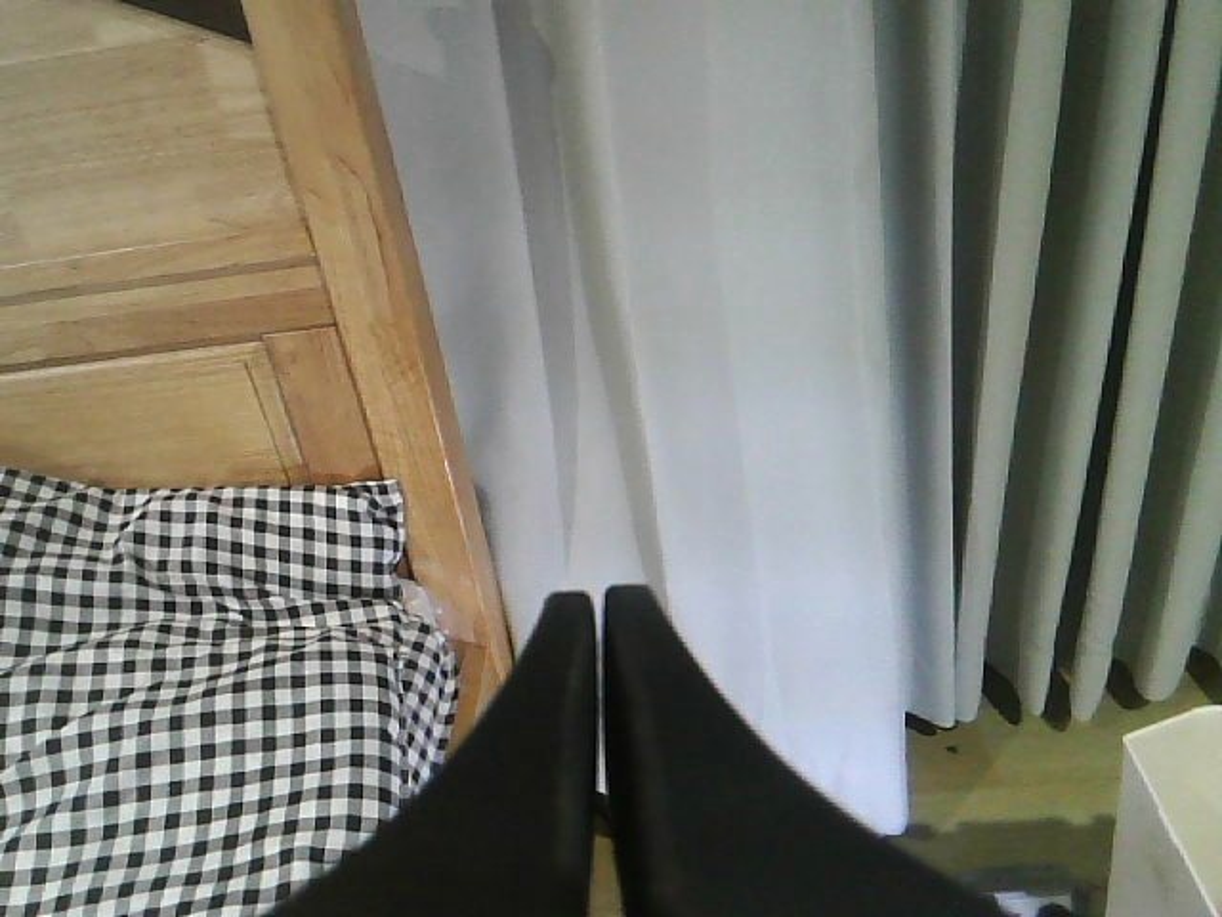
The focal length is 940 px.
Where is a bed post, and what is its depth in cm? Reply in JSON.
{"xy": [312, 56], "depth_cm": 67.0}
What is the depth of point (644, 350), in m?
0.828
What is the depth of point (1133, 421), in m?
0.994
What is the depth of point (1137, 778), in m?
0.635
